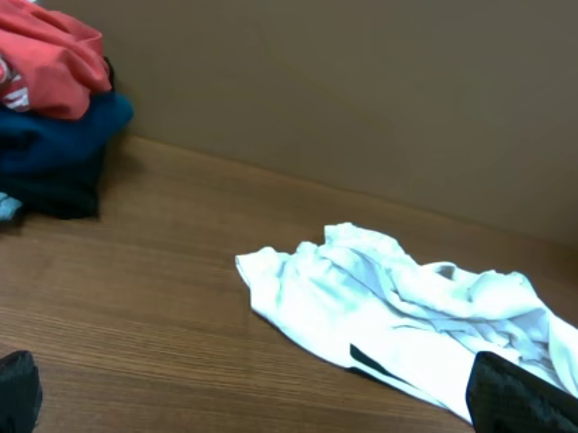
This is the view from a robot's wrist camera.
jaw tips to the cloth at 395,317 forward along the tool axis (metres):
0.26
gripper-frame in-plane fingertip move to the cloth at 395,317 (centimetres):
13 to the right; 19 down
